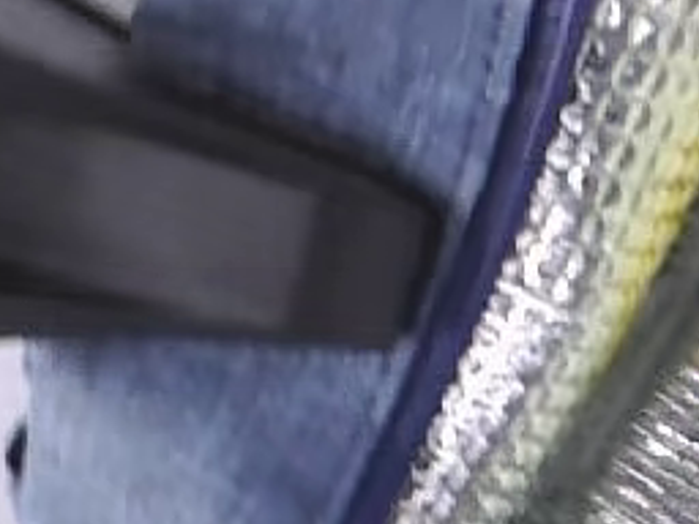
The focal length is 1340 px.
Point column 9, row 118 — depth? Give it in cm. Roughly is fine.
Close to 15 cm.
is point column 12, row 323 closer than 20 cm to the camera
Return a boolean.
true
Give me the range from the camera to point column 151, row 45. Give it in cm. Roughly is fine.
Depth: 15 cm.
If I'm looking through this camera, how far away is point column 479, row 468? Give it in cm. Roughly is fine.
Approximately 16 cm.
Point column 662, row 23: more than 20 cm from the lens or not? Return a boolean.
false
